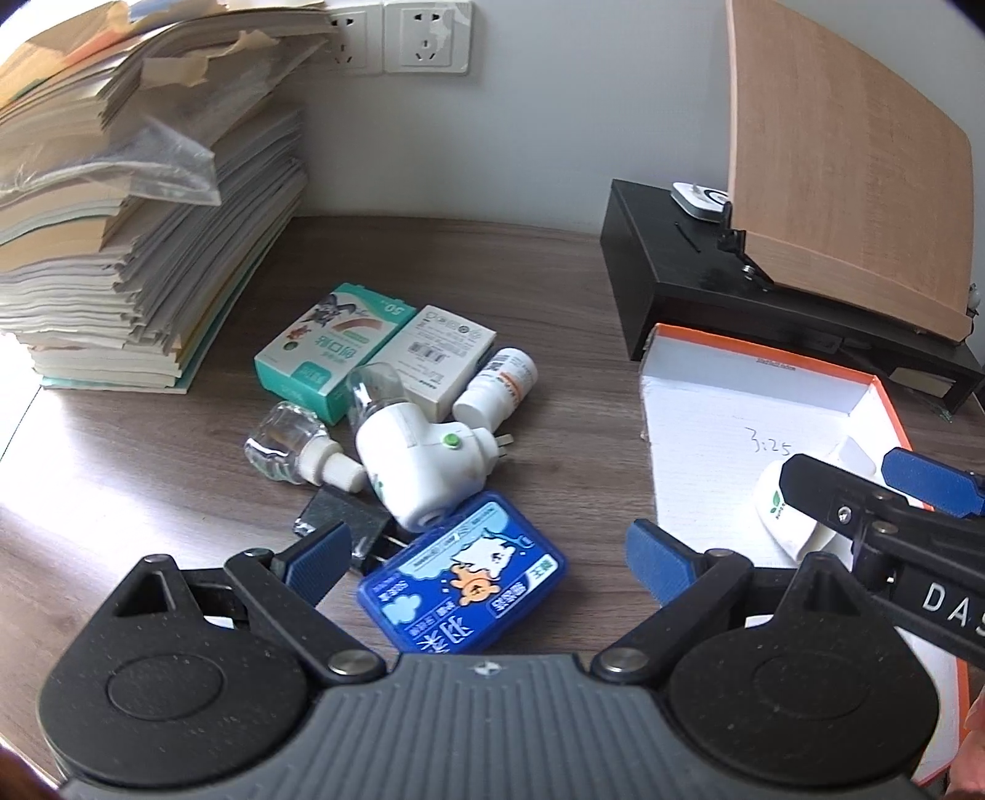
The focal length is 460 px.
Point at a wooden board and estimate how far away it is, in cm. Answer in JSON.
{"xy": [849, 176], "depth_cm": 27.3}
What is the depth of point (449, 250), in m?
0.44
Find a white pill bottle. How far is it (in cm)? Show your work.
Position in the image: (504, 381)
Edges: (475, 375), (516, 407)
Size in pixels = sqrt((516 - 475)**2 + (407 - 375)**2) = 52 px
Physical size ~ 3.2 cm
Depth = focal length * physical size / size in pixels = 460 * 3.2 / 52 = 28.3 cm
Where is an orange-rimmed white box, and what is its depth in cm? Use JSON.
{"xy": [726, 407], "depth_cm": 32.5}
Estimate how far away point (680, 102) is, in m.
0.36
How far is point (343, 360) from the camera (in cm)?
28.6
